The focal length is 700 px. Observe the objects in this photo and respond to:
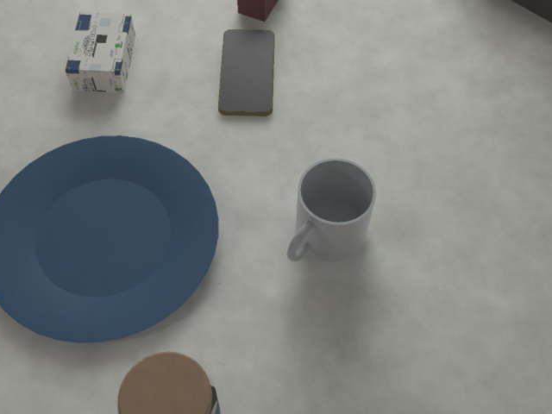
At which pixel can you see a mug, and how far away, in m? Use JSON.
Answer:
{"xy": [332, 202], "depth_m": 0.838}

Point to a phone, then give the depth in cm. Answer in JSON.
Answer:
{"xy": [247, 73], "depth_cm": 93.2}

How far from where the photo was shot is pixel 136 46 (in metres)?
0.966

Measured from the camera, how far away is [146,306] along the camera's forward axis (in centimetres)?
76.1

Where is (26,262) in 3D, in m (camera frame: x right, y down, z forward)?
(-0.279, 0.062, 0.791)

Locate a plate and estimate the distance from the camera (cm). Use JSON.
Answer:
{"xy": [99, 239], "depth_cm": 81.0}

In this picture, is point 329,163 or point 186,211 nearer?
point 329,163

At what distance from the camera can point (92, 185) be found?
2.780ft

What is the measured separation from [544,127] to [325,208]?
31.4 cm

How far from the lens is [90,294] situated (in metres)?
0.776

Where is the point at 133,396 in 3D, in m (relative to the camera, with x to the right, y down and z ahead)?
(-0.123, 0.163, 0.607)

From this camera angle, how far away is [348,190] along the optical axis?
0.812 m

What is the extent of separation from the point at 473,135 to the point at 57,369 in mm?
568

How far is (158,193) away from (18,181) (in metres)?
0.165

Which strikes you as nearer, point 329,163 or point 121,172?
point 329,163

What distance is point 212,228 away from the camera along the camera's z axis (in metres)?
0.806

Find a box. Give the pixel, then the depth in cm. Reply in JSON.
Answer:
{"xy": [101, 52], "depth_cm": 90.5}

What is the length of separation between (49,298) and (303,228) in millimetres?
286

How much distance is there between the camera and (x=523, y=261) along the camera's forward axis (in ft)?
2.638

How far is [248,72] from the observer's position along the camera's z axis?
3.063ft

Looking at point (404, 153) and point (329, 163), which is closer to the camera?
point (329, 163)
